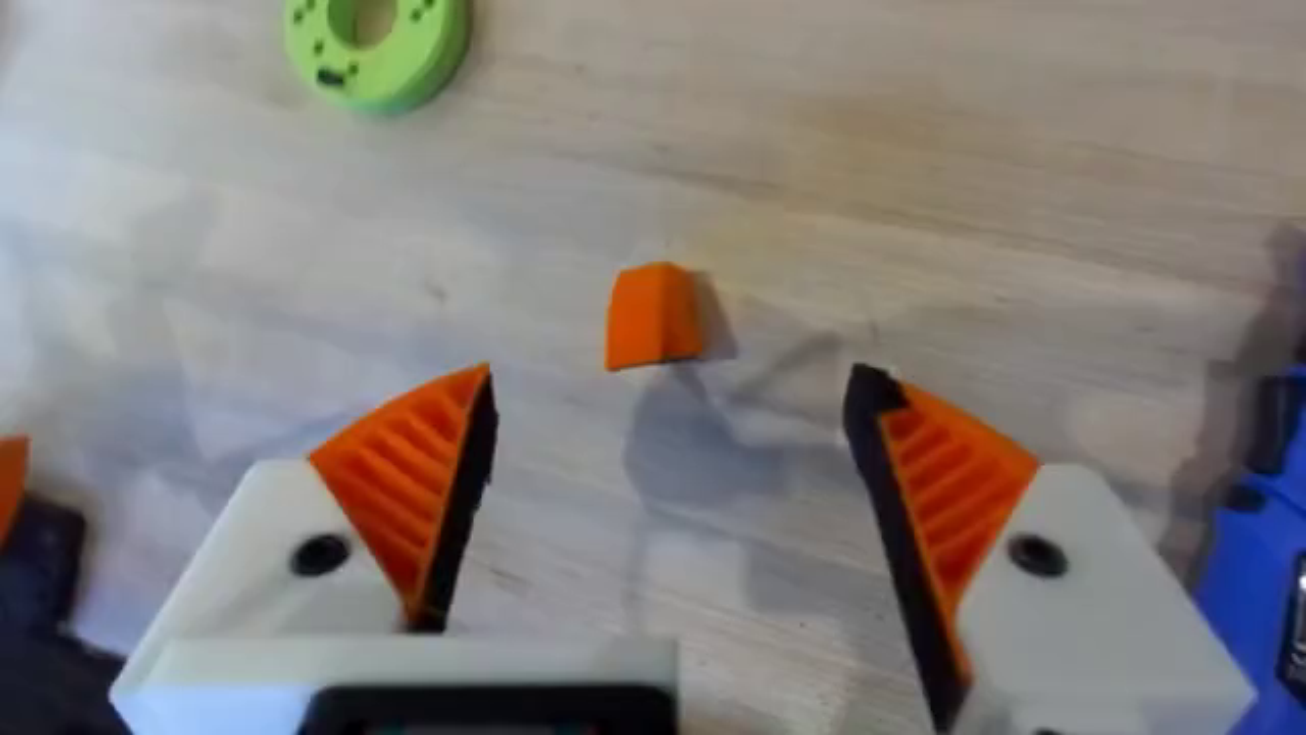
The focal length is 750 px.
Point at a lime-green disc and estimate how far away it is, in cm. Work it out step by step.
Pixel: (382, 78)
Endpoints: (290, 57), (462, 57)
Span in pixels = 462 - 290 = 172 px
Physical span ≈ 8.3 cm
Depth = focal length · physical span / span in pixels = 750 · 8.3 / 172 = 36.2 cm
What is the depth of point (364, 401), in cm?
36.9
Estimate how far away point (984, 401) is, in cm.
30.4
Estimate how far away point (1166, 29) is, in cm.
28.7
